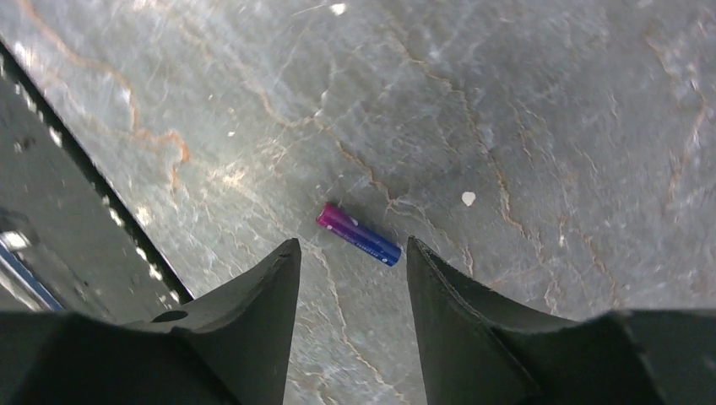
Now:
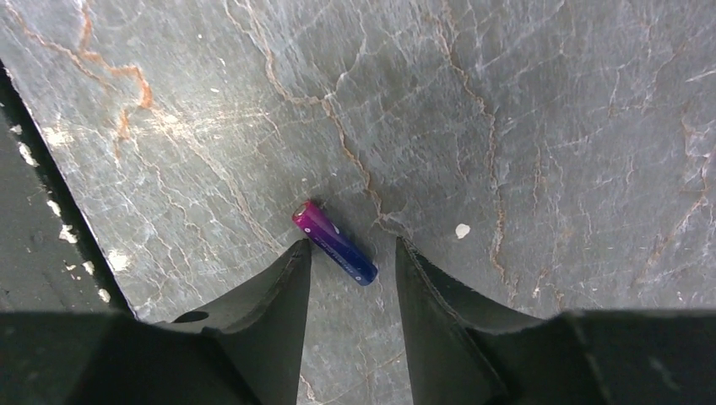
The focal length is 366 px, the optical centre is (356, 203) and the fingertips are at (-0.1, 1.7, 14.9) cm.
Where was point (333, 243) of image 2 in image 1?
[352, 234]
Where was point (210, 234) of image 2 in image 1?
[257, 249]
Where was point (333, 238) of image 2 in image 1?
[352, 230]
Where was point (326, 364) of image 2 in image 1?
[384, 347]
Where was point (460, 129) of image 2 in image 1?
[436, 110]
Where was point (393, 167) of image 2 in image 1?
[388, 157]
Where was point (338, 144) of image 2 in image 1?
[337, 150]
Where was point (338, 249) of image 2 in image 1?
[359, 239]
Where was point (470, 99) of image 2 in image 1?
[436, 82]
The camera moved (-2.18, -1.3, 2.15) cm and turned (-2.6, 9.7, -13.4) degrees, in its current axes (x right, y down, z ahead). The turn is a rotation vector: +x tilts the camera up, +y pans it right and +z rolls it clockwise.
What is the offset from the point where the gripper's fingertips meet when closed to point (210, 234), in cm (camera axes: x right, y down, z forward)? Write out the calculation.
Match in image 1: (257, 249)
Lens distortion: small
Corrected for the turn = (257, 249) rotated by (2.6, -9.7, 13.4) degrees = (181, 202)
Shift in y = 202 − 234 = -32 px
Pixels from centre = 202 − 203 = -1 px
Depth = (focal length × move down − pixels from centre × move ahead) ÷ shift = (366 × (-1.3) − (-1) × 2.15) ÷ (-32) = (-475.8 − (-2.15)) ÷ (-32) = -473.65 ÷ (-32) = 14.8 cm
Right of the camera = (x − centre x) × depth ÷ focal length = (210 − 356) × 14.8 ÷ 366 = -5.9 cm
Down from the camera = (y − centre y) × depth ÷ focal length = (234 − 203) × 14.8 ÷ 366 = 1.3 cm
From the fingertips = (right, down, depth) − fingertips = (-5.9, 1.3, 14.8) − (-0.1, 1.7, 14.9) = (-5.8, -0.4, -0.1) cm
Between the fingers? no
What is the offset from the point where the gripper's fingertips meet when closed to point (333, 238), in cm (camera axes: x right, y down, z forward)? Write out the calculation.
Match in image 1: (352, 230)
Lens distortion: small
Corrected for the turn = (352, 230) rotated by (2.6, -9.7, 13.4) degrees = (286, 205)
Shift in x = 286 − 333 = -47 px
Pixels from centre = 286 − 356 = -70 px
Depth = (focal length × move right − pixels from centre × move ahead) ÷ shift = (366 × (-2.18) − (-70) × 2.15) ÷ (-47) = (-797.88 − (-150.5)) ÷ (-47) = -647.38 ÷ (-47) = 13.8 cm
Right of the camera = (x − centre x) × depth ÷ focal length = (333 − 356) × 13.8 ÷ 366 = -0.9 cm
Down from the camera = (y − centre y) × depth ÷ focal length = (238 − 203) × 13.8 ÷ 366 = 1.3 cm
From the fingertips = (right, down, depth) − fingertips = (-0.9, 1.3, 13.8) − (-0.1, 1.7, 14.9) = (-0.8, -0.4, -1.1) cm
Between the fingers? maybe
